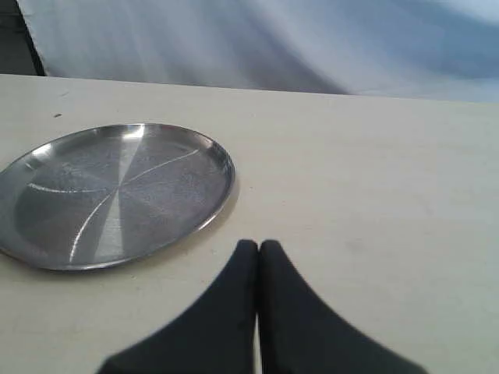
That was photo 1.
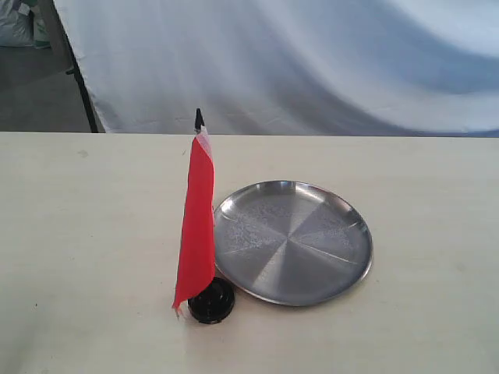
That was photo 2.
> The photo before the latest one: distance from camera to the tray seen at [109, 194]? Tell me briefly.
I'd say 427 millimeters.
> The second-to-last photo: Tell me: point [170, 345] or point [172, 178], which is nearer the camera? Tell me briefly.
The closer one is point [170, 345].
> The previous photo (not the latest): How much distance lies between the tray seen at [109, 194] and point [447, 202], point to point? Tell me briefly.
Just about 370 millimeters.
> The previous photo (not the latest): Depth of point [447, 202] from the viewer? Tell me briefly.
Close to 422 millimeters.
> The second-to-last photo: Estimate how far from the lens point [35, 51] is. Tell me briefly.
1191 millimeters.
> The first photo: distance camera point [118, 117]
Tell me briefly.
Maybe 594 millimeters.
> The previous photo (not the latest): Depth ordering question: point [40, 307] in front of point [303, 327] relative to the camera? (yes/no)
no
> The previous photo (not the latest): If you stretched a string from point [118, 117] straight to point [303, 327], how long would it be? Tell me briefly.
Roughly 576 millimeters in a straight line.
